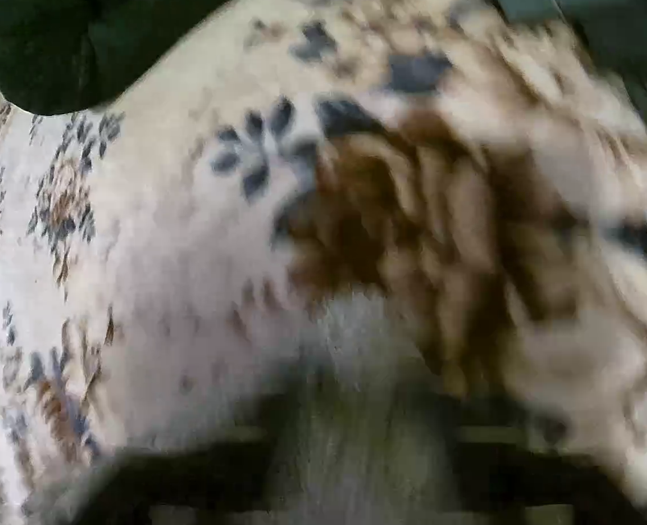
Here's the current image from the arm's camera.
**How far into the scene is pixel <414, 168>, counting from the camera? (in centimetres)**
roughly 17.7 centimetres

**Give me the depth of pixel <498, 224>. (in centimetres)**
roughly 15.1 centimetres

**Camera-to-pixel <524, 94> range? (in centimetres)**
roughly 15.7 centimetres

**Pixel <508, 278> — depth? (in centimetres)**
roughly 14.4 centimetres

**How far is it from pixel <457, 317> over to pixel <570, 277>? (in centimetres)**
roughly 5.7 centimetres

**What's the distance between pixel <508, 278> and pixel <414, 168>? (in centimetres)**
roughly 7.5 centimetres

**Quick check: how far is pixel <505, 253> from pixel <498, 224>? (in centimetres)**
roughly 1.4 centimetres

